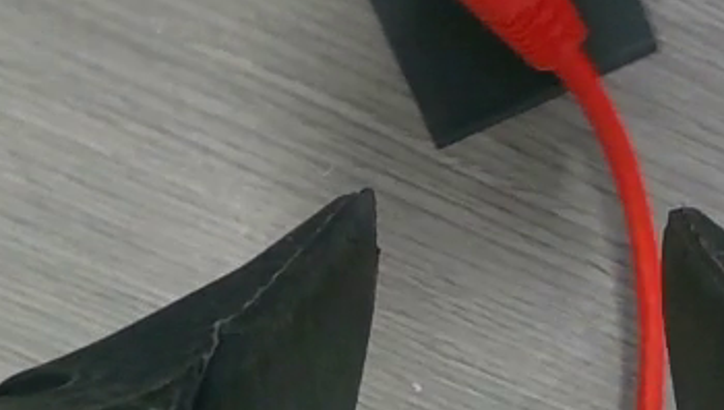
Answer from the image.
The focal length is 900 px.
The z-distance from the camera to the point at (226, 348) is 9.0 centimeters.
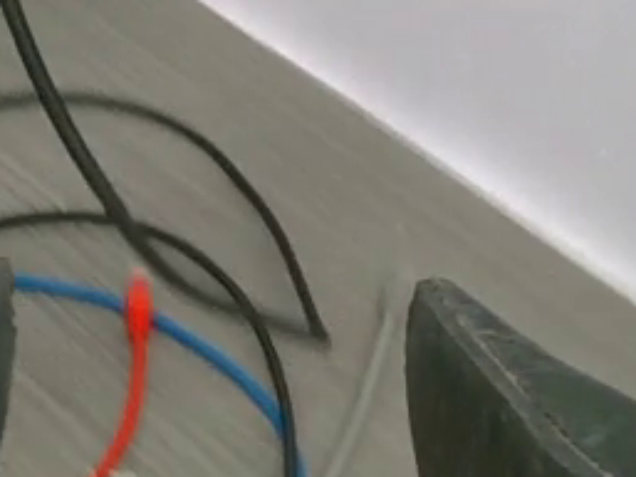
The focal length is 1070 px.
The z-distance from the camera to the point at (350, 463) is 55.8 centimeters.
